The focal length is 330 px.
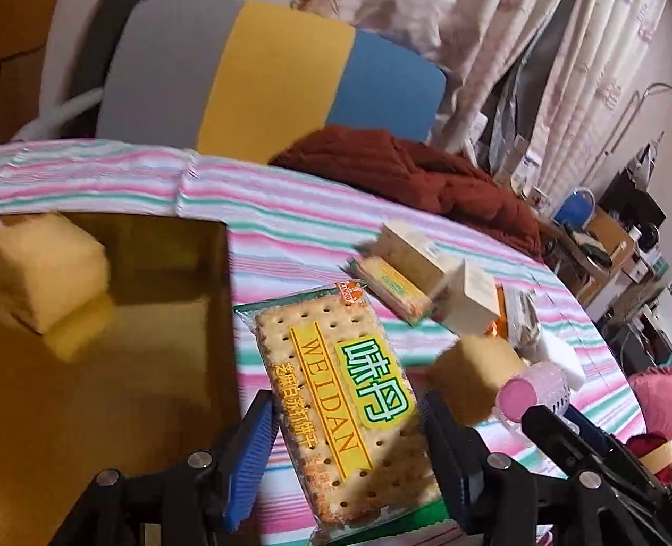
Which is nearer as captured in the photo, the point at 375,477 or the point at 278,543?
the point at 375,477

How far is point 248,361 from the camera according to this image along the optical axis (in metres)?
0.222

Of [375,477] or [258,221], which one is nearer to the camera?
[375,477]

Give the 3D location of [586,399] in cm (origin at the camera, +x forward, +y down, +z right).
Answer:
(35.3, 17.8, 37.5)

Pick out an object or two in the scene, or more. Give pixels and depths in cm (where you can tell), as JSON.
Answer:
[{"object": "yellowish sponge block", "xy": [50, 276]}, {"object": "cracker pack", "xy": [337, 406], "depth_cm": 10.3}, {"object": "golden container", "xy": [90, 364], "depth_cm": 17.2}, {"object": "striped bedspread", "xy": [302, 215], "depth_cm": 42.6}]

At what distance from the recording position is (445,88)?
104.0 centimetres

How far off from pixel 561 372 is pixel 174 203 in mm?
403

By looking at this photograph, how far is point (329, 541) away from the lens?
0.255 ft

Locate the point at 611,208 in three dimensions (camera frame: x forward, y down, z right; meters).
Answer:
(1.749, -0.553, 2.021)

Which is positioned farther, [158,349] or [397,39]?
[397,39]

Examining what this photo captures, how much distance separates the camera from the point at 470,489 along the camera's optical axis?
0.061m

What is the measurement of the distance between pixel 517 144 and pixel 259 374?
1.272 m

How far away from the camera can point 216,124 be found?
88.2 centimetres

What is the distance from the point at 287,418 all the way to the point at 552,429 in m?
0.131

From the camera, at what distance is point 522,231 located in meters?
0.720

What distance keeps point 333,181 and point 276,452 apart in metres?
0.487

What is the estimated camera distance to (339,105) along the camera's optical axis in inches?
37.16

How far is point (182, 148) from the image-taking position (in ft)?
2.918
